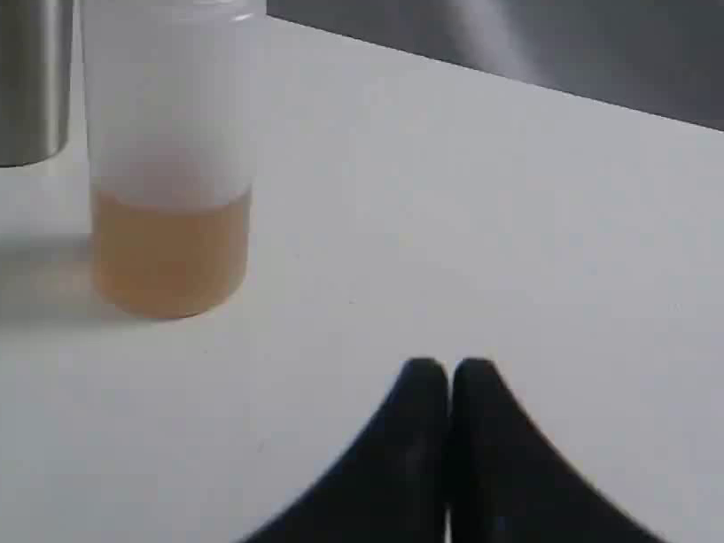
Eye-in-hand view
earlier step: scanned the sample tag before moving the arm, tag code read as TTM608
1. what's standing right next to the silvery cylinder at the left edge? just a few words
a cloudy plastic container with amber liquid
2. In the actual world, the bottle at <170, 141> is how far from the spot at <706, 86>? In meters, please. Roughly is fine. Digits only.
1.16
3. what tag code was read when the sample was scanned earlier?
the tag code was read as TTM608.
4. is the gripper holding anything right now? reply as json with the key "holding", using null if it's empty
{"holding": null}
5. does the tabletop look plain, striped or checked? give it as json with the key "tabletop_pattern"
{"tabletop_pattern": "plain"}
6. Tell me the distance between the camera and the bottle at <170, 141>. In meters, please. Roughly is fine. Digits only.
0.33
